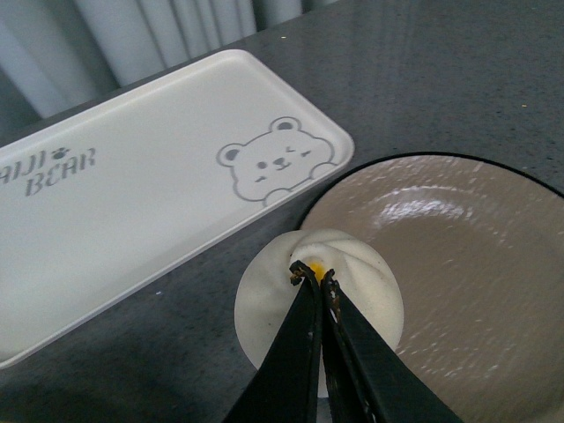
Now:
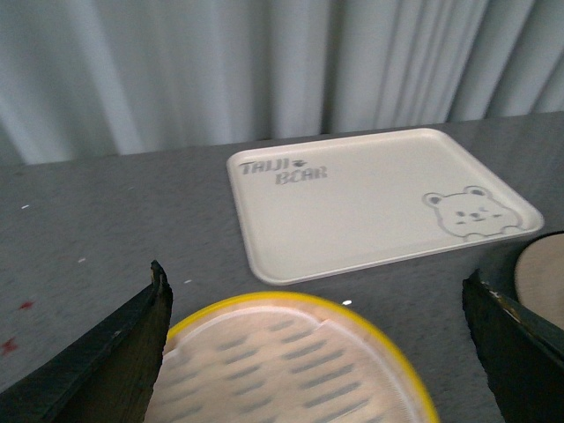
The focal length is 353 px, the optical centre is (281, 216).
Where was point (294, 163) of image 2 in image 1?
[53, 155]
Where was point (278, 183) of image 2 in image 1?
[28, 194]
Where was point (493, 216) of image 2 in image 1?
[301, 156]
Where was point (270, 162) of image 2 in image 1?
[19, 164]
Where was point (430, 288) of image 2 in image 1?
[216, 293]
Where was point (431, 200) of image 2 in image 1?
[227, 156]
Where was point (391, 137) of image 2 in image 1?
[184, 75]
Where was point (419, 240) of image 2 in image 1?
[209, 222]
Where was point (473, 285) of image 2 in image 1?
on the gripper
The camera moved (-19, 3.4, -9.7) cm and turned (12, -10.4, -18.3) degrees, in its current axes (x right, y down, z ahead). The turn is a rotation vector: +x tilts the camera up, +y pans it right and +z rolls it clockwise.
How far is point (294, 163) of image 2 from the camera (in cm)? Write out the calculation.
Match in image 1: (53, 155)
Lens distortion: small
With the camera's turn undone = (53, 155) rotated by (-12, 10.4, 18.3) degrees = (155, 179)
Disparity in x = 155 - 294 = -139 px
Pixels from centre = 155 - 281 = -126 px
Depth = (focal length * move right - pixels from centre * move ahead) / disparity = (353 * (-19) - (-126) * (-9.7)) / (-139) = (-6707 - 1222.2) / (-139) = -7929.2 / (-139) = 57.0 cm
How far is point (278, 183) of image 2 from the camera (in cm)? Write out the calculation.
Match in image 1: (28, 194)
Lens distortion: small
With the camera's turn undone = (28, 194) rotated by (-12, 10.4, 18.3) degrees = (122, 205)
Disparity in x = 122 - 278 = -156 px
Pixels from centre = 122 - 281 = -159 px
Depth = (focal length * move right - pixels from centre * move ahead) / disparity = (353 * (-19) - (-159) * (-9.7)) / (-156) = (-6707 - 1542.3) / (-156) = -8249.3 / (-156) = 52.9 cm
